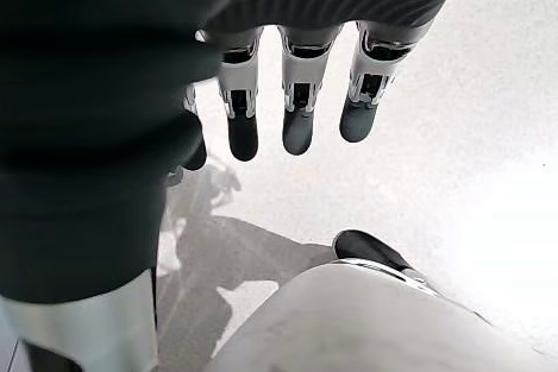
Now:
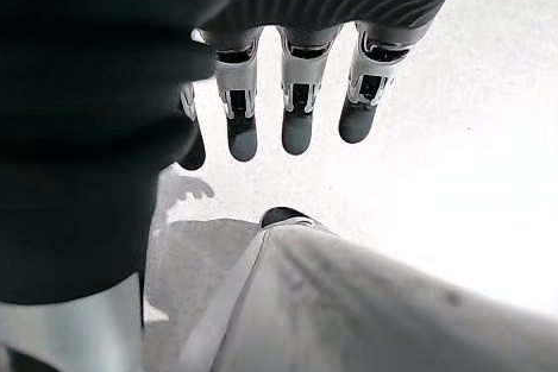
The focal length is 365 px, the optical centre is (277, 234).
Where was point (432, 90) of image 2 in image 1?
[515, 129]
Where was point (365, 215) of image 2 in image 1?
[440, 245]
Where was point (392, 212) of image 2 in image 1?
[467, 244]
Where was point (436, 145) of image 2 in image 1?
[516, 182]
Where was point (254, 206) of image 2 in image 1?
[332, 230]
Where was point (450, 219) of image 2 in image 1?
[527, 254]
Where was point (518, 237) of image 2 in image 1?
out of view
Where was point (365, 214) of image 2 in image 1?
[440, 244]
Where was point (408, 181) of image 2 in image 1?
[486, 215]
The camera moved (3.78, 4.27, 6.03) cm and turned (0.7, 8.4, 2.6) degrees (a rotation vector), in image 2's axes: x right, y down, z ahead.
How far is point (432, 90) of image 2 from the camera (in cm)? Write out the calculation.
In image 1: (515, 129)
Lens distortion: small
Corrected for the turn = (515, 129) rotated by (-0.7, -8.4, -2.6) degrees = (440, 133)
Disparity in y = 133 - 90 = 43 px
Pixels from centre = 133 - 234 = -101 px
Depth = (focal length * move down - pixels from centre * move ahead) / disparity = (365 * 4.27 - (-101) * 6.03) / 43 = (1558.55 - (-609.03)) / 43 = 2167.58 / 43 = 50.4 cm
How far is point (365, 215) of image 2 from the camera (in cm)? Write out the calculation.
In image 1: (440, 245)
Lens distortion: small
Corrected for the turn = (440, 245) rotated by (-0.7, -8.4, -2.6) degrees = (380, 243)
Disparity in y = 243 - 215 = 28 px
Pixels from centre = 243 - 234 = 9 px
Depth = (focal length * move down - pixels from centre * move ahead) / disparity = (365 * 4.27 - 9 * 6.03) / 28 = (1558.55 - 54.27) / 28 = 1504.28 / 28 = 53.7 cm
